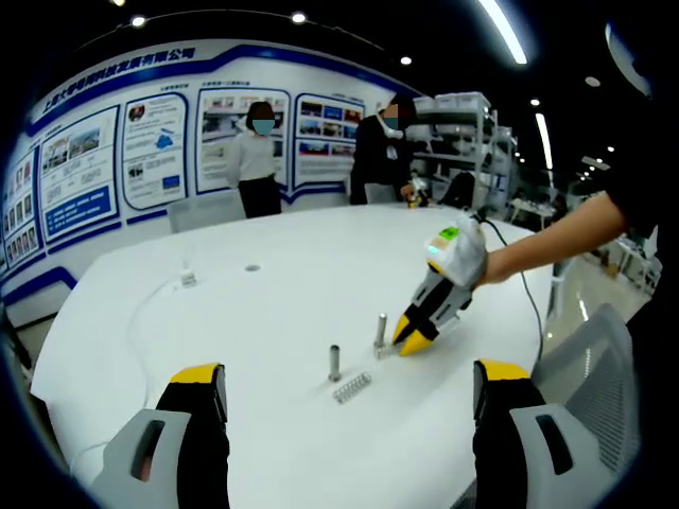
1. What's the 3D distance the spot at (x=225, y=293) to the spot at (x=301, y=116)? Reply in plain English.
The distance from the spot at (x=225, y=293) to the spot at (x=301, y=116) is 227 cm.
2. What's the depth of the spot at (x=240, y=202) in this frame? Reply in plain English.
In this image, the depth of the spot at (x=240, y=202) is roughly 112 cm.
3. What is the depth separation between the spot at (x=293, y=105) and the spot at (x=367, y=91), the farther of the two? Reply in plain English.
Compared with the spot at (x=293, y=105), the spot at (x=367, y=91) is farther from the lens by 42 cm.
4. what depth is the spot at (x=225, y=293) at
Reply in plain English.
Measured from the camera, the spot at (x=225, y=293) is 43 cm away.
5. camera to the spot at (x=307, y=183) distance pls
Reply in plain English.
The spot at (x=307, y=183) is at a depth of 238 cm.
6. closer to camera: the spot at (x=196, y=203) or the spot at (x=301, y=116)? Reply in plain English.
Of the spot at (x=196, y=203) and the spot at (x=301, y=116), the camera is closer to the spot at (x=196, y=203).
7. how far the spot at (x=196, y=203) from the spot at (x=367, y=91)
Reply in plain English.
The direct distance between the spot at (x=196, y=203) and the spot at (x=367, y=91) works out to 261 cm.
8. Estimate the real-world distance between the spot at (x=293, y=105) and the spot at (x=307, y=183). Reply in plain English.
The actual distance between the spot at (x=293, y=105) and the spot at (x=307, y=183) is close to 92 cm.
